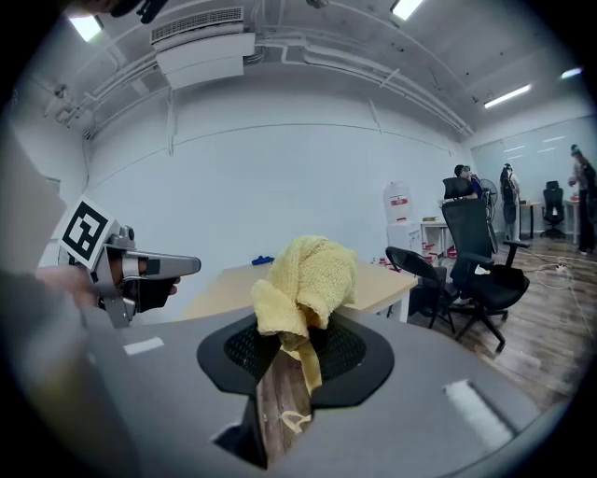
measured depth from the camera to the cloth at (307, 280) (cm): 8
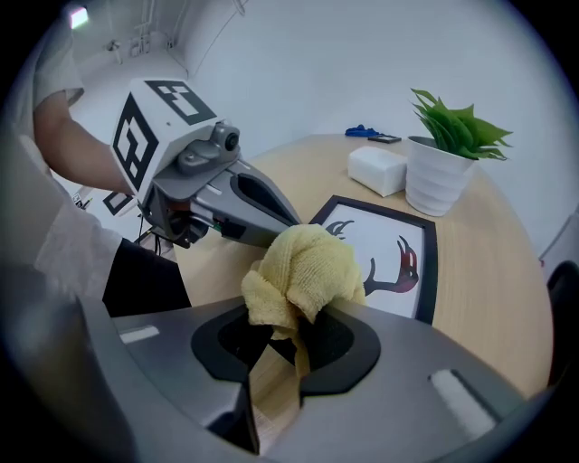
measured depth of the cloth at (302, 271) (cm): 8
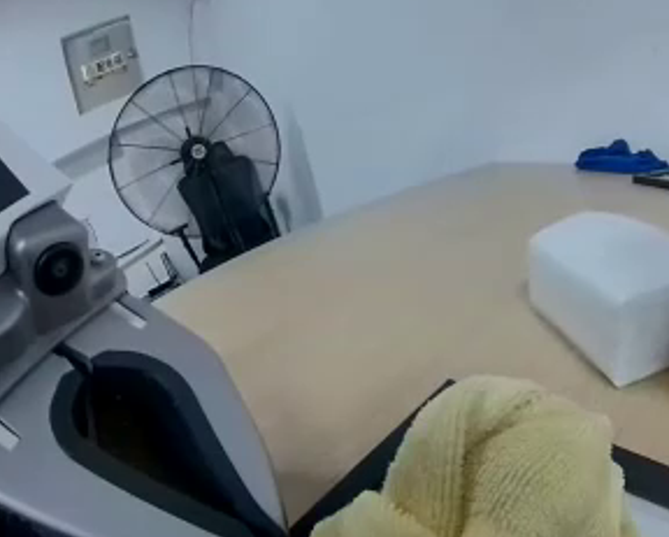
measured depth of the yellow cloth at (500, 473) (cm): 6
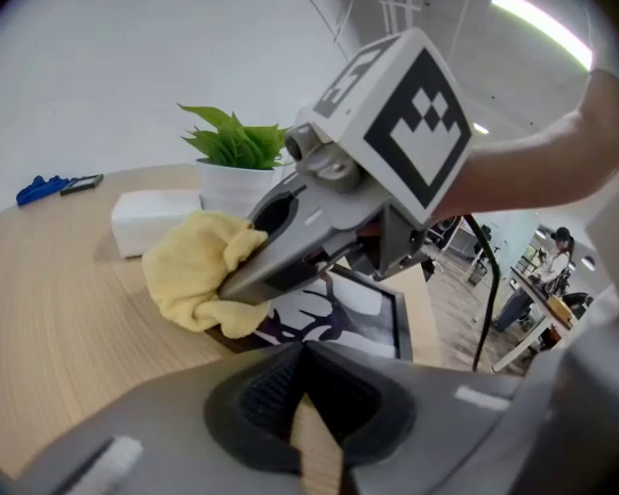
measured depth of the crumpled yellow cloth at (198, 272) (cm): 11
